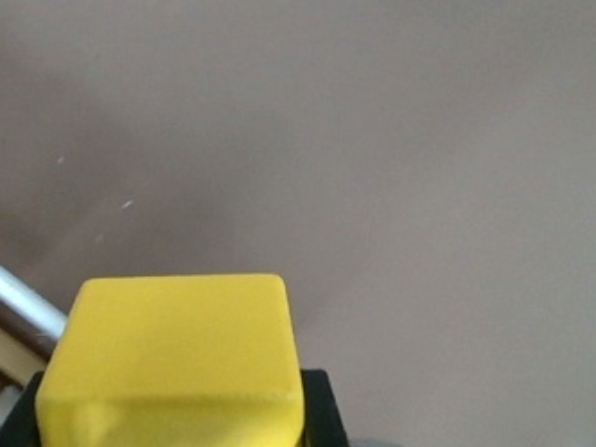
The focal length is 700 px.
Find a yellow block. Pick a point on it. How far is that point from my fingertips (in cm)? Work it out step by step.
Where the fingertips would meet: pixel (179, 404), depth ≈ 16.4 cm
Yellow block: pixel (171, 404), depth ≈ 12.4 cm
Forward = object depth − fingertip depth = 12.4 − 16.4 = -4.0 cm
Right of the fingertips ≈ 0.1 cm
Down from the fingertips ≈ -1.4 cm
Straight-line distance = √(forward² + right² + down²) = √((-4.0)² + 0.1² + (-1.4)²) = 4.2 cm
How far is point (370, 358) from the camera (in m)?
0.540
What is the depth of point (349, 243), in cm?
51.4
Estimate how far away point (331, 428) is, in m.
0.129
